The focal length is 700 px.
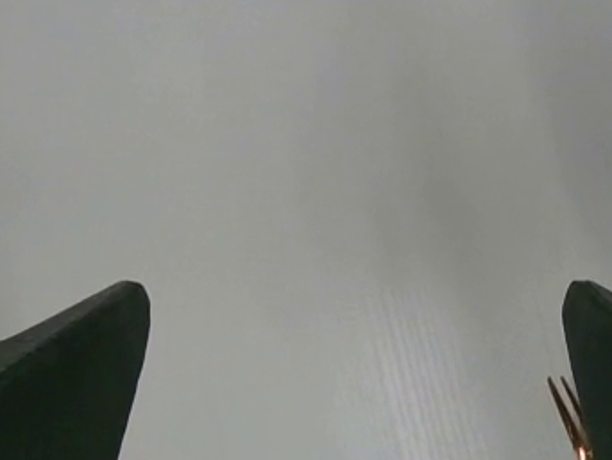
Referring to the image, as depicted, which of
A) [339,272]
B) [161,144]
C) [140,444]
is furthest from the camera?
[140,444]

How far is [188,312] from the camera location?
1.324 feet

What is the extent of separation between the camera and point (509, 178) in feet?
0.929

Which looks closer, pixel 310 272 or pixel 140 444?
pixel 310 272

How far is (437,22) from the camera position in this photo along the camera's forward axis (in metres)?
0.297

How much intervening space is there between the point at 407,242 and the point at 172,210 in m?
0.152

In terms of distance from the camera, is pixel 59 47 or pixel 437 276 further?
pixel 59 47

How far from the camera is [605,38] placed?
0.835 ft

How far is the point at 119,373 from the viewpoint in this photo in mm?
136

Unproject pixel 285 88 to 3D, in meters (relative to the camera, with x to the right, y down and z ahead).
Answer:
(-0.010, -0.071, 0.350)

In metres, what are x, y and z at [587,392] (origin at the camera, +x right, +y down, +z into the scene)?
(0.055, 0.032, 0.133)

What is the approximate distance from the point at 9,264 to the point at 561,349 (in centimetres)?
38.8

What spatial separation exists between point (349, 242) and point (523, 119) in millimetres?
102

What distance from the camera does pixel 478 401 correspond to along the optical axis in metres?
0.300

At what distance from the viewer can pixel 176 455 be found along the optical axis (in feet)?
1.377

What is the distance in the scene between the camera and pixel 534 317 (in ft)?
0.924

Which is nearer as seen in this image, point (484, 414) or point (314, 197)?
point (484, 414)

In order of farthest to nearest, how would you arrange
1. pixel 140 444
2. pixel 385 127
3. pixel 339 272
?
pixel 140 444, pixel 339 272, pixel 385 127

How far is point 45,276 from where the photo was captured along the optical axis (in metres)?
0.485

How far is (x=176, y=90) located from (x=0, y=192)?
18.9cm

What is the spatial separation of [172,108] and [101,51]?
7.3cm

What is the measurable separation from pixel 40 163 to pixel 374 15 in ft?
0.887

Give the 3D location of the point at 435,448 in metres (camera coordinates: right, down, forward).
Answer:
(0.059, 0.098, 0.315)
